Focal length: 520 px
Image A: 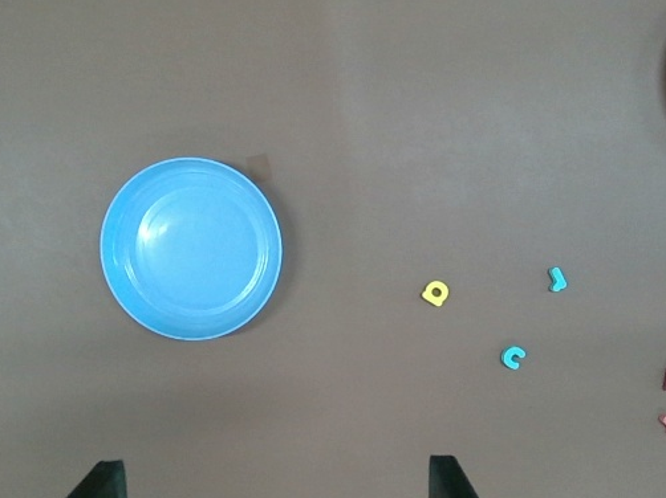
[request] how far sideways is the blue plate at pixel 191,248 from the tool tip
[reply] 12.6 centimetres to the left
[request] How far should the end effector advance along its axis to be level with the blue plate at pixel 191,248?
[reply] approx. 41.7 centimetres
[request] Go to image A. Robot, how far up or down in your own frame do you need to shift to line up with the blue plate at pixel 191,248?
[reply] 5.7 centimetres up
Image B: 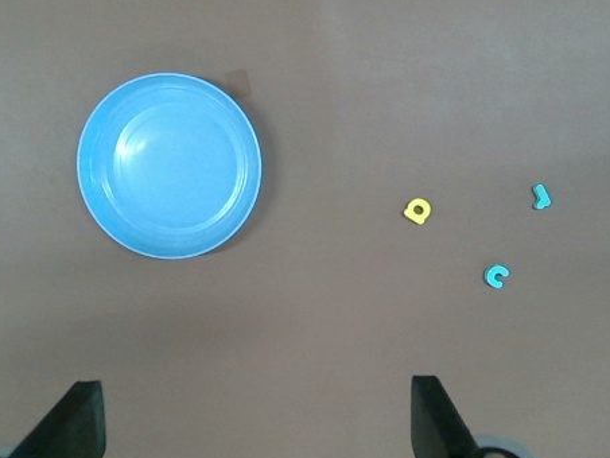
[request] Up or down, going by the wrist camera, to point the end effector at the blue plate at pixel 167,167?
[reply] up
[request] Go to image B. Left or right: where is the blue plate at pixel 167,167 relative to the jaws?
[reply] left
